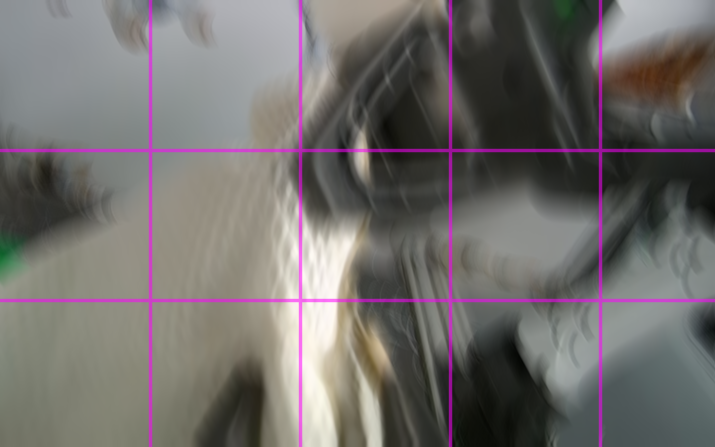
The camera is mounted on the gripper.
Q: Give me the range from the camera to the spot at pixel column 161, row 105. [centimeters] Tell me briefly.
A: Somewhere near 58.5 cm.
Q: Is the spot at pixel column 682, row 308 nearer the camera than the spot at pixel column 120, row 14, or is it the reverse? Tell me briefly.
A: The spot at pixel column 682, row 308 is the nearer one.
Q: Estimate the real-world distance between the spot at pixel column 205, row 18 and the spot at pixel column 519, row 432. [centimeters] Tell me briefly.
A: 60.4 cm or so.
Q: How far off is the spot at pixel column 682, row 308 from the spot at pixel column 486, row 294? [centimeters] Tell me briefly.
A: My estimate is 38.2 cm.
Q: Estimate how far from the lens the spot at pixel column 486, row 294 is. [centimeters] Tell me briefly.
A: That's 76.2 cm.
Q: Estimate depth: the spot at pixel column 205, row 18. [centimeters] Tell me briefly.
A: Somewhere near 51.3 cm.
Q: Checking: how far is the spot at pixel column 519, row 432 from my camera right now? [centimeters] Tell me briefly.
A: The camera is 46.2 cm from the spot at pixel column 519, row 432.
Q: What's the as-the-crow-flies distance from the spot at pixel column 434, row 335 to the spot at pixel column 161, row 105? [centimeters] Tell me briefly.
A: Looks like 53.3 cm.
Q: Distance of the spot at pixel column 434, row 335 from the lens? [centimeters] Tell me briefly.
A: 63.6 cm from the camera.
